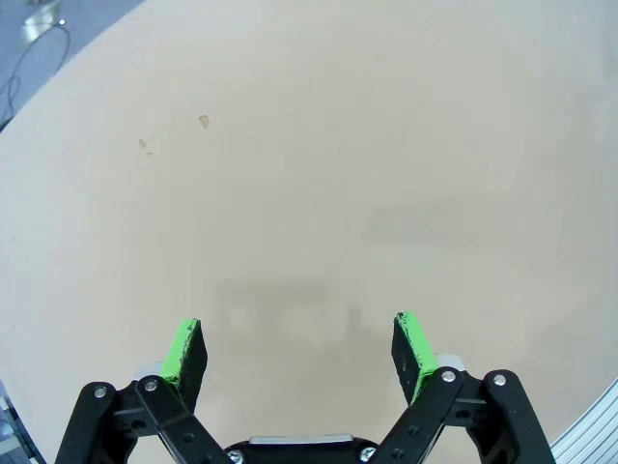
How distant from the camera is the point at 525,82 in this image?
9.67 inches

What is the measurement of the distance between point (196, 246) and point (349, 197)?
0.397ft

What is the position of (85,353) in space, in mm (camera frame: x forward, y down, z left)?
(261, 105, 202)

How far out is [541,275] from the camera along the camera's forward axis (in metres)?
0.23

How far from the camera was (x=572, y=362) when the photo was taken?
0.22 meters

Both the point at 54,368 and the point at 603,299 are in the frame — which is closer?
the point at 603,299

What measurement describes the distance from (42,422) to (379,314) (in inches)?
14.52

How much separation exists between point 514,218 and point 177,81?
305mm

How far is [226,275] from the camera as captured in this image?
0.26 metres

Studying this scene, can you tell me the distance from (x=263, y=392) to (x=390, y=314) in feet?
0.36

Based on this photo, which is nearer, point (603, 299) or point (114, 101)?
point (603, 299)

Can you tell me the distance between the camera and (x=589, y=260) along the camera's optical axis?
22.7cm

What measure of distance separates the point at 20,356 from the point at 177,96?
12.52 inches

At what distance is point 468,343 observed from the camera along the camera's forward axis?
0.764 feet

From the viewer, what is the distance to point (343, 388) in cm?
23.9

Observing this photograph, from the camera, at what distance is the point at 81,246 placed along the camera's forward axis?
27.1 centimetres

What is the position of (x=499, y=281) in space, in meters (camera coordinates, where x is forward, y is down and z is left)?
(0.235, 0.034, -0.143)

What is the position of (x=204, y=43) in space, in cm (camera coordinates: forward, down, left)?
(27.9, -17.8, 9.6)

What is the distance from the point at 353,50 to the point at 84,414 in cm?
29.6

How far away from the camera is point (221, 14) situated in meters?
0.28

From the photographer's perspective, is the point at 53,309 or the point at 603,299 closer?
the point at 603,299
